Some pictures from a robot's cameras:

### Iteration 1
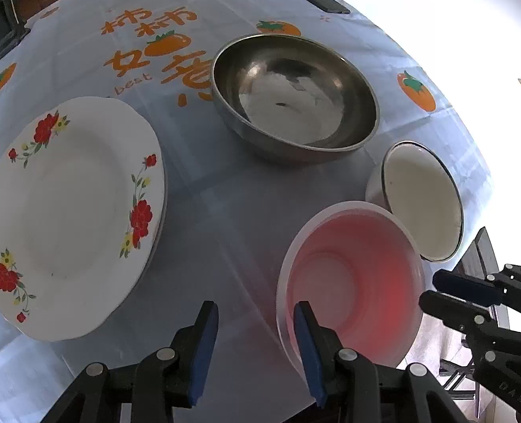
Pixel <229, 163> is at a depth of 8 in.
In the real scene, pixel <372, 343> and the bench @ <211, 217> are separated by 6 in, point to point.
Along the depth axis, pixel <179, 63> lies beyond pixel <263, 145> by 3 in.
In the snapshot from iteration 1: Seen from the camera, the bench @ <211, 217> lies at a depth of 7 in.

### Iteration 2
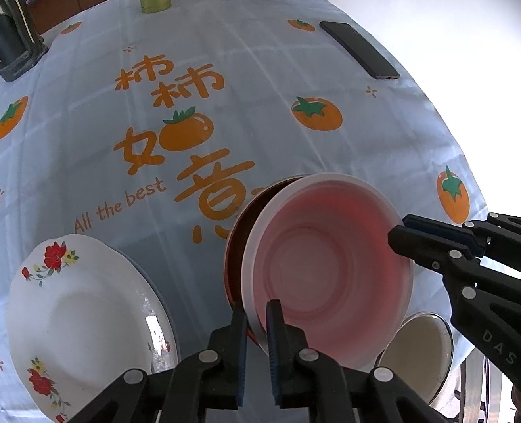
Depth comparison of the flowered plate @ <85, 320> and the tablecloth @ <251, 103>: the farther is the tablecloth.
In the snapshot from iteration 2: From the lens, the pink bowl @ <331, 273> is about 7 in away.

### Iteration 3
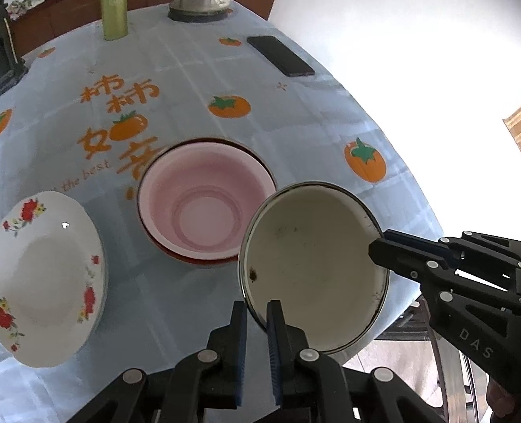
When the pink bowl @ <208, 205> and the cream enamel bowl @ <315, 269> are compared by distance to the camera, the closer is the cream enamel bowl.
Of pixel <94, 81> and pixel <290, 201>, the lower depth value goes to pixel <290, 201>.
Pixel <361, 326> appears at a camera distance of 5 in.
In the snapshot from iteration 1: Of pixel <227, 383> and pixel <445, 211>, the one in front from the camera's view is pixel <227, 383>.
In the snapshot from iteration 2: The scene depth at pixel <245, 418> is 6 in.
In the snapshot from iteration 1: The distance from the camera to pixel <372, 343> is 6 in.
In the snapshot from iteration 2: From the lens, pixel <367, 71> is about 13 in away.
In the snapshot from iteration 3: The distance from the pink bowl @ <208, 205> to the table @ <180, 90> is 9 in.
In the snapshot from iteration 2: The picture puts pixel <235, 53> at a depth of 11 in.
